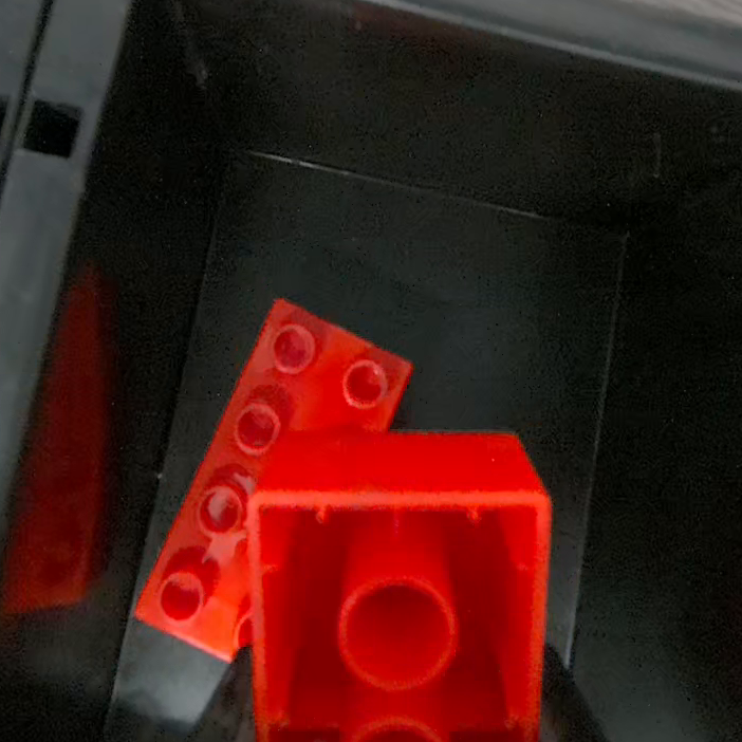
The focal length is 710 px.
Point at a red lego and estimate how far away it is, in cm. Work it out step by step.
Location: (402, 527)
Edges: (256, 666), (541, 666)
Size in pixels = 541 − 256 = 285 px
Real size ≈ 3.1 cm
Distance from the camera = focal length × real size / size in pixels = 710 × 3.1 / 285 = 7.7 cm
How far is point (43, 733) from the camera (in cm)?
11.2
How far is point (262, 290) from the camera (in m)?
0.165
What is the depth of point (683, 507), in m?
0.125
